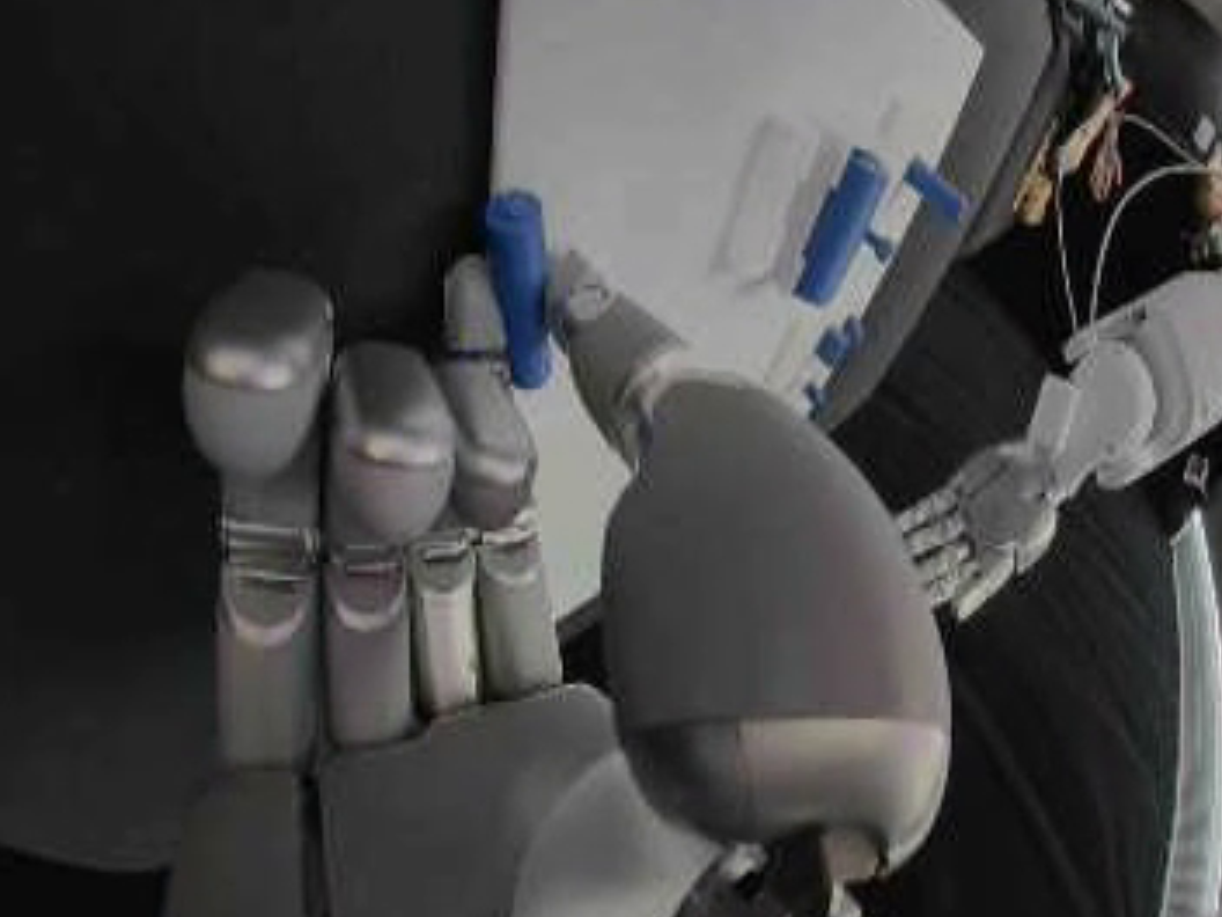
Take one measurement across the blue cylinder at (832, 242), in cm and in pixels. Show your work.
Real size ≈ 6.5 cm
Endpoints: (804, 300), (875, 157)
Apparent size = √((875 - 804)² + (300 - 157)²) = 160 px
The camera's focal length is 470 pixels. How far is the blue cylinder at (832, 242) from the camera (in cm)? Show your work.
Depth = focal length × real size / apparent size = 470 × 6.5 / 160 = 19.1 cm
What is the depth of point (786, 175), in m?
0.187
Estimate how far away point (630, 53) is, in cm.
11.4
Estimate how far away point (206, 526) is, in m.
0.127
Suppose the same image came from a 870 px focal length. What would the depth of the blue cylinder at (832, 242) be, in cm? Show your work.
Depth = focal length × real size / apparent size = 870 × 6.5 / 160 = 35.3 cm
